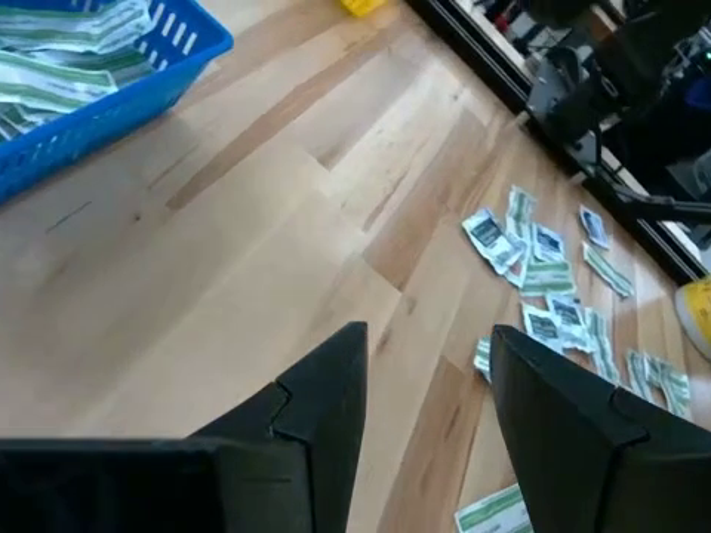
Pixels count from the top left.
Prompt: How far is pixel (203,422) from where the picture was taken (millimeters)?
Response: about 218 millimeters

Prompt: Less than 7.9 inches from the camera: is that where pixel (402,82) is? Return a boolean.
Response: false

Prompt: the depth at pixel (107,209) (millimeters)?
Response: about 242 millimeters

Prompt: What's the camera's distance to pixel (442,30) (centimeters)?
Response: about 57.9 centimeters

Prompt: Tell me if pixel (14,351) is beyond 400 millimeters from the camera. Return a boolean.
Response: false

